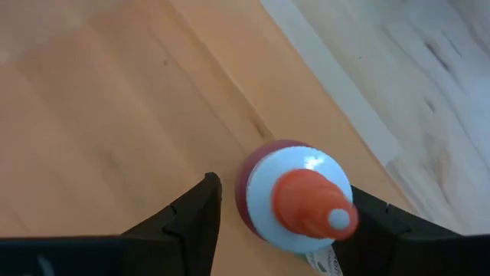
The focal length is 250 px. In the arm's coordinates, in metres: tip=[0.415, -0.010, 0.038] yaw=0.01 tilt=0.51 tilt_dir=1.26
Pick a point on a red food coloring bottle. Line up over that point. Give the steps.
Red food coloring bottle: at (295, 195)
Going straight down, the gripper lands at: (270, 182)
Error right in the picture ≈ -0.005 m, after correcting for the viewing angle (in raw pixels, the point is right of the landing spot)
Error up in the picture ≈ -0.002 m
Picture right, in the arm's axes = (cos(yaw), sin(yaw)) = (cos(0.01), sin(0.01)) = (1.000, 0.010)
Picture up, in the arm's axes = (-sin(yaw), cos(yaw)) = (-0.010, 1.000)
Move = error right × picture right + error up × picture up = -0.005 × (1.000, 0.010) + (-0.002) × (-0.010, 1.000) = (-0.005, -0.002) m
Goal = tip + move = (0.415, -0.010) + (-0.005, -0.002) = (0.410, -0.012) m
Length of the move = √((-0.005)² + (-0.002)²) = 0.005 m
Lined up before the move (within 0.02 m)? 0.005 < 0.02, so yes
